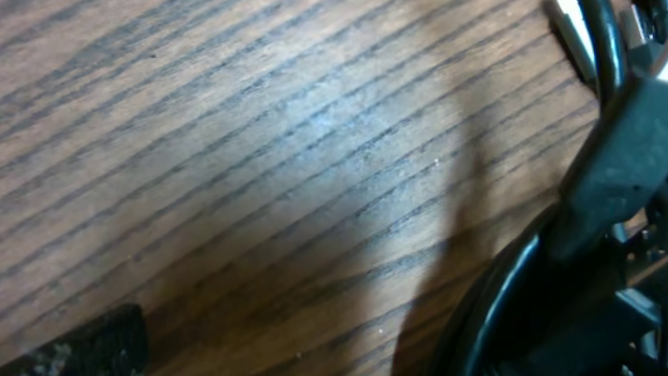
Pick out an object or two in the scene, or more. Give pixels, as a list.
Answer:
- cables (617, 198)

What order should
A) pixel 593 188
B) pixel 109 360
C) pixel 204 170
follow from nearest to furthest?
pixel 593 188 < pixel 109 360 < pixel 204 170

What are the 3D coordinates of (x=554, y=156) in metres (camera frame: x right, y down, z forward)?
(0.064, -0.009, 0.115)

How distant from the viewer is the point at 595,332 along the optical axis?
66mm

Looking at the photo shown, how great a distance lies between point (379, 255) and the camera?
10.8 cm

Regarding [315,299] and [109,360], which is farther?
[315,299]

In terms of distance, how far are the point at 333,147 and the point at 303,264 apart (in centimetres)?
3.1

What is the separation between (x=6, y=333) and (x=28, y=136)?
47mm

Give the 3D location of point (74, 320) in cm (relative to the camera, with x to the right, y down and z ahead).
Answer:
(-6.2, 3.1, 10.0)

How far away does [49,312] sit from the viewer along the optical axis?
99mm

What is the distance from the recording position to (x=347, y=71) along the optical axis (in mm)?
110

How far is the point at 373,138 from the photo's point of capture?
0.110 meters

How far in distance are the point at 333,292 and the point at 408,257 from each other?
22 millimetres

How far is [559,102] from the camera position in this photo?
11.6 cm

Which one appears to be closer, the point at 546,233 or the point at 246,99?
the point at 546,233

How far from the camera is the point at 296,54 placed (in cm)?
10.9

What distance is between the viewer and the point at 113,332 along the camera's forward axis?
85 millimetres

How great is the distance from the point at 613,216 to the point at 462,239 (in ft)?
0.155
